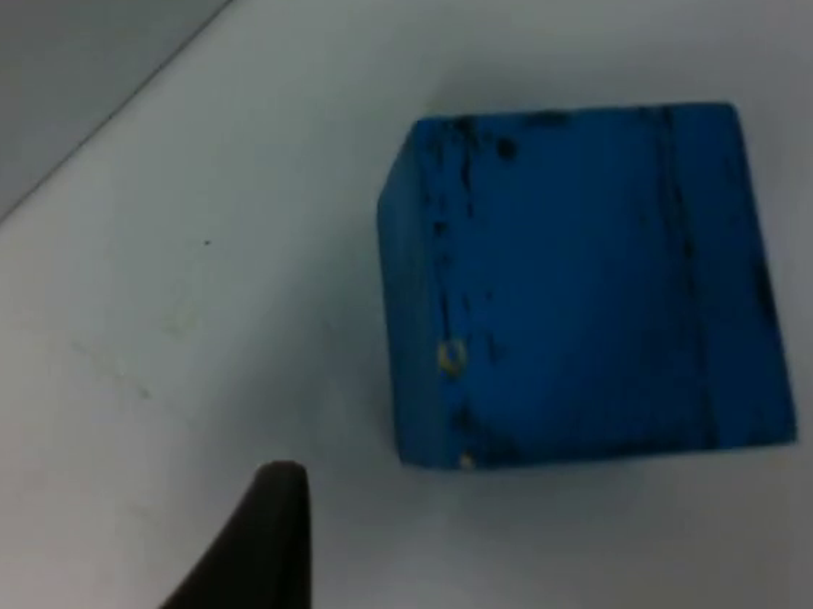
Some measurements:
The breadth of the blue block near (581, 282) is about 6.1 cm.
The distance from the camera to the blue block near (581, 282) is 11.5 cm.
